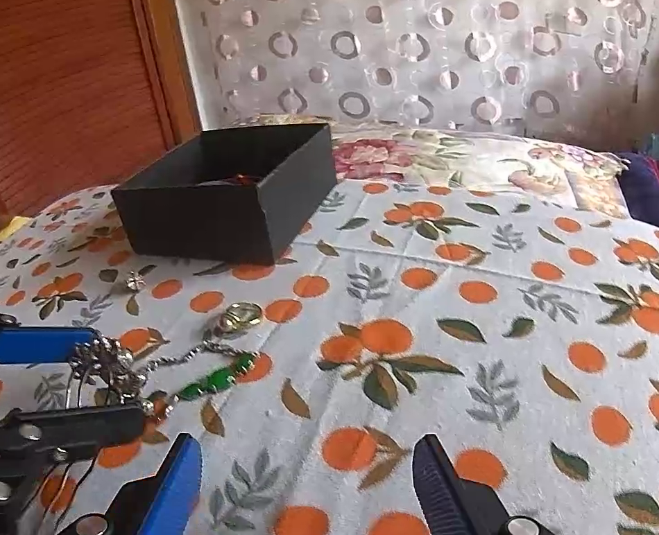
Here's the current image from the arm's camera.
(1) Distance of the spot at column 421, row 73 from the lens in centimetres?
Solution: 189.7
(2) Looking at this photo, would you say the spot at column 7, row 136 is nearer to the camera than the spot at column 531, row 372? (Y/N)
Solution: N
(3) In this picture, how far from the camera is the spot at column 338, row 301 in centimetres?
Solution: 23.5
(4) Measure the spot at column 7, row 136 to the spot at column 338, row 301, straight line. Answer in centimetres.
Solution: 100.4
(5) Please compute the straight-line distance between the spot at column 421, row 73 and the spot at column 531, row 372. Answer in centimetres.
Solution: 202.1
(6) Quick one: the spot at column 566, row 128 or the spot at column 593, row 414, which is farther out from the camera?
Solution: spot at column 566, row 128
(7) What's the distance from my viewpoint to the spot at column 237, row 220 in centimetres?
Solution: 25.8
